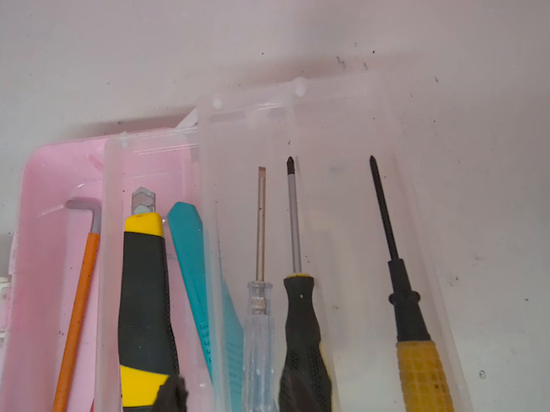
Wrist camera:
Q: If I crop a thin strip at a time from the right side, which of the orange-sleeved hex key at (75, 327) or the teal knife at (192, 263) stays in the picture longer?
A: the orange-sleeved hex key
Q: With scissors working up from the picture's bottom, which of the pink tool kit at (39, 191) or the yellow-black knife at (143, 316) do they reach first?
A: the yellow-black knife
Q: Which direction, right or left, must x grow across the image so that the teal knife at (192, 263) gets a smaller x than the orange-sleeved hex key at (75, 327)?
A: left
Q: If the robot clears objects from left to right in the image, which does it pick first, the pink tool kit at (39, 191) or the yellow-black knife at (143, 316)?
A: the pink tool kit
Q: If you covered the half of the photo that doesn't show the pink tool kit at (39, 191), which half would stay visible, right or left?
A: left
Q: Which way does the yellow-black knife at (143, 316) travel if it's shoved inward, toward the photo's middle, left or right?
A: right
